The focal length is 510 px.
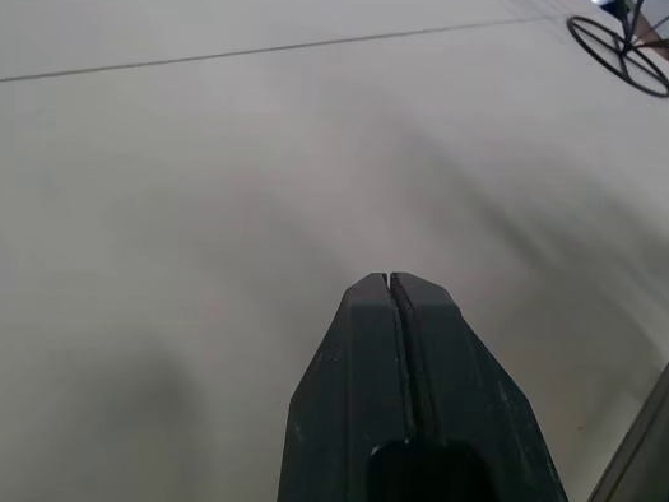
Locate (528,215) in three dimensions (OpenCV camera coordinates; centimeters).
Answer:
(9.1, -1.6, 23.5)

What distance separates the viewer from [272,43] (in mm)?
237

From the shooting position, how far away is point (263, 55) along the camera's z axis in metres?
0.23

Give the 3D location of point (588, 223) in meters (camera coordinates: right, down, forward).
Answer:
(0.130, -0.014, 0.255)

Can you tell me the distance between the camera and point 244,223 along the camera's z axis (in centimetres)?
16.2

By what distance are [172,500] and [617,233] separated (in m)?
0.25

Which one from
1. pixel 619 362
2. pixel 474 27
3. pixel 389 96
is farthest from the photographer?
pixel 474 27

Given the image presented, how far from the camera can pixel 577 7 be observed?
54.7 cm

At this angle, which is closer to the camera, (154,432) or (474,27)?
(154,432)

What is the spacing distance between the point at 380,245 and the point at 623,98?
0.35m

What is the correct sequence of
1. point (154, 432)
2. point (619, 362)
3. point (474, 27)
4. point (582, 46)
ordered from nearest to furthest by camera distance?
point (154, 432) → point (619, 362) → point (474, 27) → point (582, 46)

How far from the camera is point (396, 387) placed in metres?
0.06

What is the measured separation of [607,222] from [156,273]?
0.758ft

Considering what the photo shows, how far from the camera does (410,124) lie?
242mm

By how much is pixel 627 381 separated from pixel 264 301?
0.14 m

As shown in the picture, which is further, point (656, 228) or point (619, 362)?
point (656, 228)

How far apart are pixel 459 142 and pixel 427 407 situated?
21.0cm

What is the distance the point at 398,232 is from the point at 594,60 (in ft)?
1.24

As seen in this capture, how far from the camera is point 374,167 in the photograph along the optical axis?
0.21 metres

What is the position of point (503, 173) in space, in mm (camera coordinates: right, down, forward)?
(84, -38, 250)

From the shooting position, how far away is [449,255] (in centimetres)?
19.4

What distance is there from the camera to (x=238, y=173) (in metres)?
0.17
